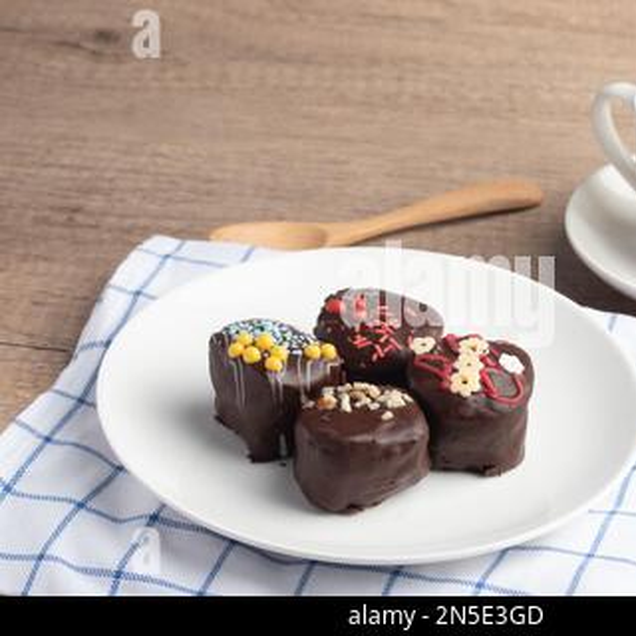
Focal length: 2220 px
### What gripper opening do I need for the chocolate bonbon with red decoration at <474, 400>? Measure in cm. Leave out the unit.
5.3

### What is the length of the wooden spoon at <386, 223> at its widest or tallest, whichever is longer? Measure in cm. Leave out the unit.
14.9

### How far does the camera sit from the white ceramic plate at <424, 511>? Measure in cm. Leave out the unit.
79.2

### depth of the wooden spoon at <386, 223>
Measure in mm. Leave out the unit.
985

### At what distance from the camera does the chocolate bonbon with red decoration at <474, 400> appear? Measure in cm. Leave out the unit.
79.5

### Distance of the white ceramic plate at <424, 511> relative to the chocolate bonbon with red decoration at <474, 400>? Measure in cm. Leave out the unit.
4.3

